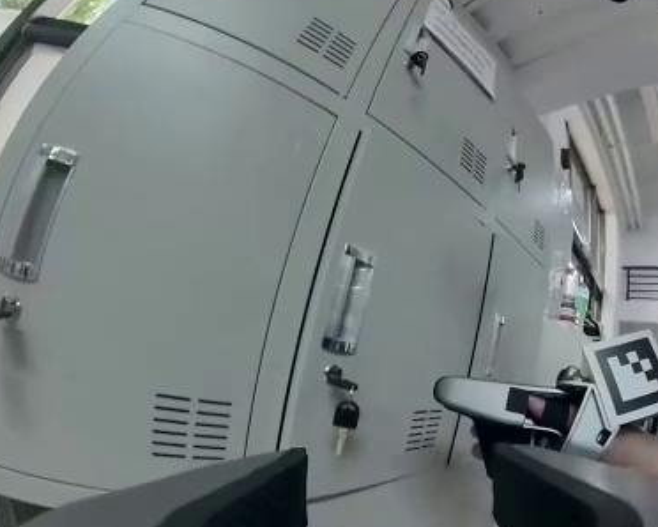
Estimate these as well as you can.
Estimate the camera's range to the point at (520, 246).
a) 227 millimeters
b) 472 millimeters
b)
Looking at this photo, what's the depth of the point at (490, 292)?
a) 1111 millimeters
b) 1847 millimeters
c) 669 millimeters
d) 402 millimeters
d)
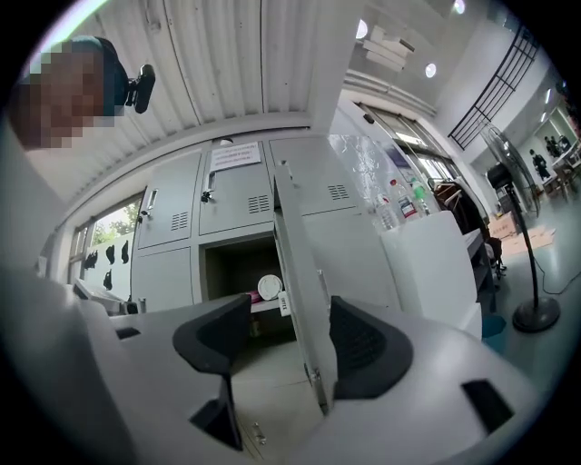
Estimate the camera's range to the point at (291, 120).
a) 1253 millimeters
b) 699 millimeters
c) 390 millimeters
a)
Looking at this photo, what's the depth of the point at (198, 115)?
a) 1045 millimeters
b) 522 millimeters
a)
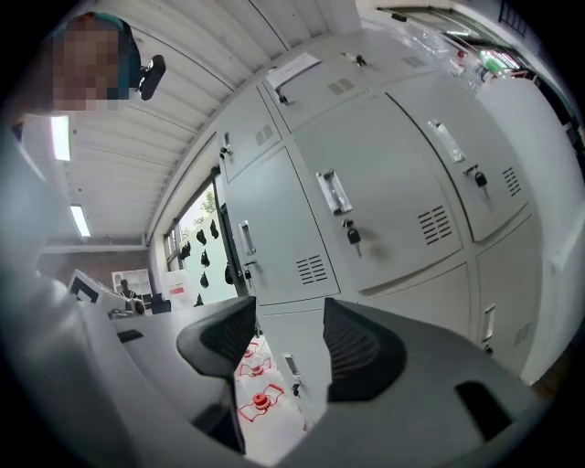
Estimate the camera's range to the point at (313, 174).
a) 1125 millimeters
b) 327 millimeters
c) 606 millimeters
b)
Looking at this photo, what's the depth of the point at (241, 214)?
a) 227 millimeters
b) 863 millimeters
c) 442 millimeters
c)
